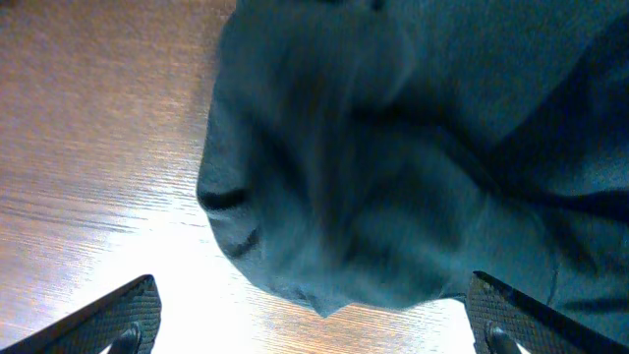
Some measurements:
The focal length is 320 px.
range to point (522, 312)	7.0cm
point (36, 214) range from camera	22.0cm
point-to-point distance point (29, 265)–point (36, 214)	5.0cm
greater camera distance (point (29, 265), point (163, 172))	point (29, 265)
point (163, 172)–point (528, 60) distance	19.6cm
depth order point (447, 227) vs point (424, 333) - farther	point (424, 333)
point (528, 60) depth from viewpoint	13.7cm
